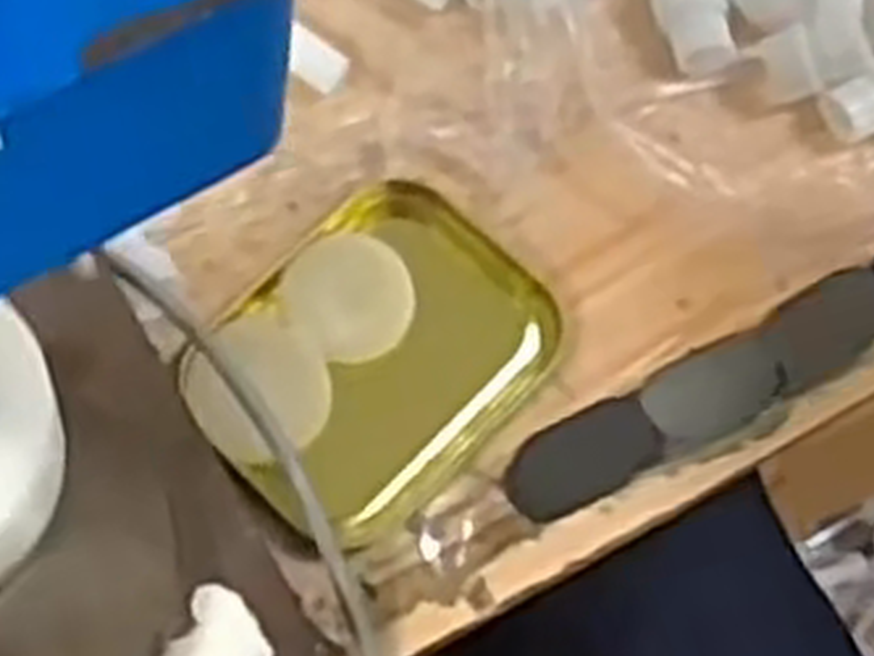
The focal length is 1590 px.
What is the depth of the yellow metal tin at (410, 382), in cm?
42.2
